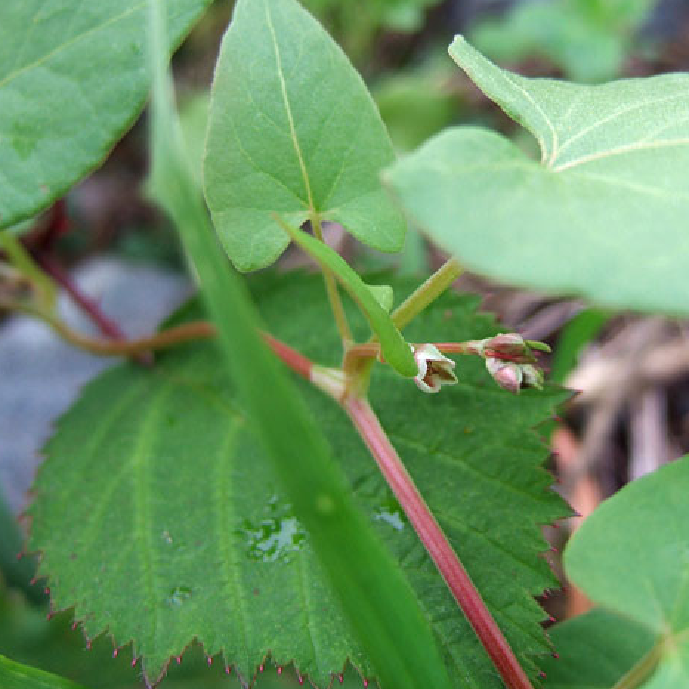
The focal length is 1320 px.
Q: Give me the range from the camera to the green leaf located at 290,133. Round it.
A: Approximately 12 centimetres
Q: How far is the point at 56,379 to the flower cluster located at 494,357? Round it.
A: Approximately 12 centimetres
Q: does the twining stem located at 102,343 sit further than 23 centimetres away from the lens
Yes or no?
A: No
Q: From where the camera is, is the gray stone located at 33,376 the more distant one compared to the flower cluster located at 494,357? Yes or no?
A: Yes
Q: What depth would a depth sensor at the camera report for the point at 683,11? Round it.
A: Approximately 26 centimetres
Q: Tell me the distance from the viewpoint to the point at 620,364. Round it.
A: Approximately 19 centimetres
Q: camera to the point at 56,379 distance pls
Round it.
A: Approximately 21 centimetres
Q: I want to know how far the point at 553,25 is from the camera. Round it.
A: Approximately 22 centimetres
